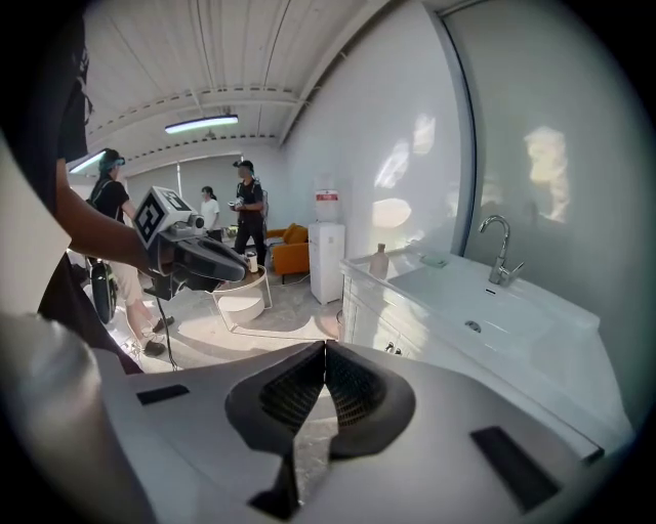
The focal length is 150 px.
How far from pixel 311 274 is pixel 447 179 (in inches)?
60.12

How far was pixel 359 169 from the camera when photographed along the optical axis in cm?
118.3

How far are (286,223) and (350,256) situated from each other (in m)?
3.019

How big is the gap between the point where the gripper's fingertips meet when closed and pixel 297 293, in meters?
1.832

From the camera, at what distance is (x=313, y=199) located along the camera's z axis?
2.190 meters

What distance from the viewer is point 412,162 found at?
2.441 ft

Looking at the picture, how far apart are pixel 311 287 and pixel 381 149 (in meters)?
1.558

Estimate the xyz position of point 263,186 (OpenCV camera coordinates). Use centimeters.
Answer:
(-167.8, -202.5, 366.6)

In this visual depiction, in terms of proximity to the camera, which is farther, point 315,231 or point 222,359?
point 315,231

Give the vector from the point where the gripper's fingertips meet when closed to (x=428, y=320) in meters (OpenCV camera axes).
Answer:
(0.251, 0.086, 0.217)

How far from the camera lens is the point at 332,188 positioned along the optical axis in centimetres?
136.4

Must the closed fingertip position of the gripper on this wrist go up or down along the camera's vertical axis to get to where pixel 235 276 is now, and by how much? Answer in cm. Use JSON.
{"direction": "up", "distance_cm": 3.4}

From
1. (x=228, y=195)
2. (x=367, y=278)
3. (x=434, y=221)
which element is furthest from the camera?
(x=228, y=195)

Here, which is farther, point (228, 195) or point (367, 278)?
point (228, 195)

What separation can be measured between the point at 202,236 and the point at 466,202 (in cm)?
105.1

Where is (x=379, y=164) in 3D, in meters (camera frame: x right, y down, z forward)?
(0.373, -0.715, 0.972)

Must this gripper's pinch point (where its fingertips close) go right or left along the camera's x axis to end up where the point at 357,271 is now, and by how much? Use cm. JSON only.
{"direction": "right", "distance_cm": 11.4}

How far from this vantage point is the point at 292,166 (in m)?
2.943

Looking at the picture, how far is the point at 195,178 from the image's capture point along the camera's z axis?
3.015 metres

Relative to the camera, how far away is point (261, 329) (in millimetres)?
1300

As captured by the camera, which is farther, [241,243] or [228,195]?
[228,195]

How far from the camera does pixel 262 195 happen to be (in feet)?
6.825

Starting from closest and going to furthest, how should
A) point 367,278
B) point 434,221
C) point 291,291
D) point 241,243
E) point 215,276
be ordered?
point 215,276 < point 367,278 < point 434,221 < point 291,291 < point 241,243

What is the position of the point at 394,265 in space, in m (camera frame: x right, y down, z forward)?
(0.303, 0.009, 0.676)

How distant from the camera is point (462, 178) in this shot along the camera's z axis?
547 mm

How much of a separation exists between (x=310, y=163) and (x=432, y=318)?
2.497 meters

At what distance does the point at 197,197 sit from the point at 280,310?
4.031 m
